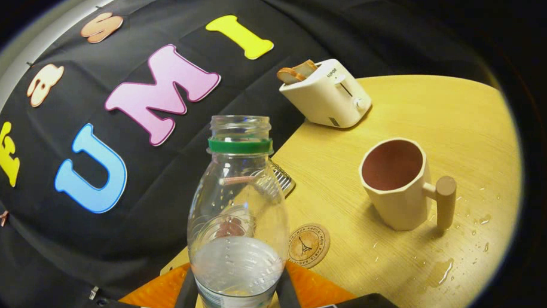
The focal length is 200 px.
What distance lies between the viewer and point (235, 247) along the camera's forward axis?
83 millimetres

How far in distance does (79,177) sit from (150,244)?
43.7 cm

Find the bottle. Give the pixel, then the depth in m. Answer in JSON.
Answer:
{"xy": [238, 223], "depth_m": 0.084}

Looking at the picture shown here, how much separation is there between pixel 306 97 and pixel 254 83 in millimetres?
314

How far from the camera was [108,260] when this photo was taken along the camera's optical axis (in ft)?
1.64

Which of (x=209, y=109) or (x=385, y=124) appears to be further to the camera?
(x=209, y=109)

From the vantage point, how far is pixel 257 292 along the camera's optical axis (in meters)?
0.09

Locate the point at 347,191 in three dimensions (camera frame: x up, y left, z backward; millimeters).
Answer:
(-77, -144, -354)

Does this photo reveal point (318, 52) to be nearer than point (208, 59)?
No

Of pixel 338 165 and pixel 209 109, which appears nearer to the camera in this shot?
pixel 338 165

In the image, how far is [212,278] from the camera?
8.1cm

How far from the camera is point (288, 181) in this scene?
1.547ft

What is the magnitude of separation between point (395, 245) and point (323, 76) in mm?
407

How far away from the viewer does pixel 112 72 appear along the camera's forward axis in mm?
497

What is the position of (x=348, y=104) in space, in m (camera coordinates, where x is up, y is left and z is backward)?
(0.144, -0.189, -0.452)

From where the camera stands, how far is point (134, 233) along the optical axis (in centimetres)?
56.4

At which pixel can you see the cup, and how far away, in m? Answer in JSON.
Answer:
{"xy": [399, 182], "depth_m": 0.241}

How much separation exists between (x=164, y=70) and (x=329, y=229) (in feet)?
2.49

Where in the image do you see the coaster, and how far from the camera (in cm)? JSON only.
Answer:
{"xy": [308, 246], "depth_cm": 29.7}

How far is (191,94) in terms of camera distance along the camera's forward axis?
0.63m
